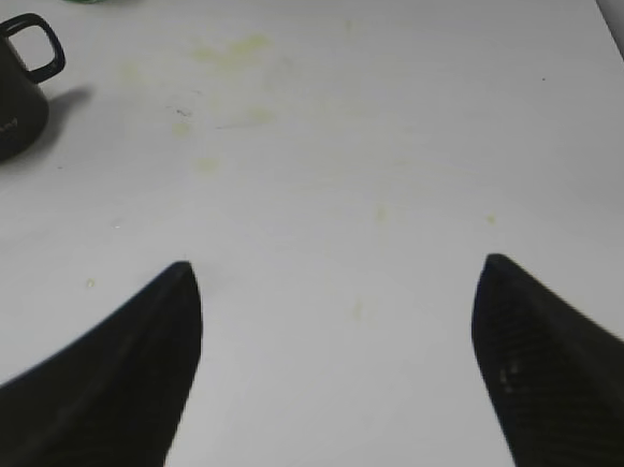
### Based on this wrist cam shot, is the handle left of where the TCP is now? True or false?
true

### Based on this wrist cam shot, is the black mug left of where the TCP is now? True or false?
true

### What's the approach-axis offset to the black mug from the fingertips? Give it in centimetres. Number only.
28.9

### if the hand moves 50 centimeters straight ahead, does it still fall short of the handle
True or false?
false

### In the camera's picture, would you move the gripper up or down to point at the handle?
up

